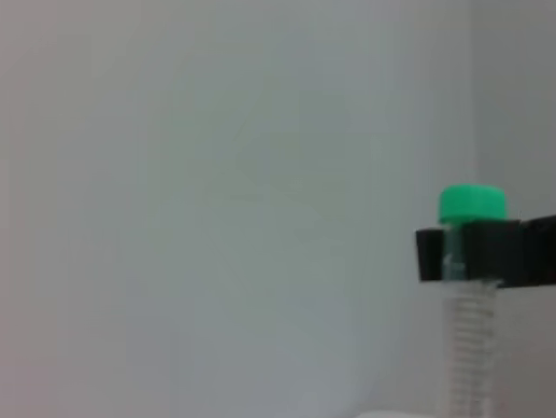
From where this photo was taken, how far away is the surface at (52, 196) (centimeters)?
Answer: 44.3 cm.
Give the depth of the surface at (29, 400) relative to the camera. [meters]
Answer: 0.422 m.
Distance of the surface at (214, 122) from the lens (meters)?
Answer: 0.572 m.
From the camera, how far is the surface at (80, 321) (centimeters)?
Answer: 45.3 cm.
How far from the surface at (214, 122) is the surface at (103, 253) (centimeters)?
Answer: 16.4 cm.
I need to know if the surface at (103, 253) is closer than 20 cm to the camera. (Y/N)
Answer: N.
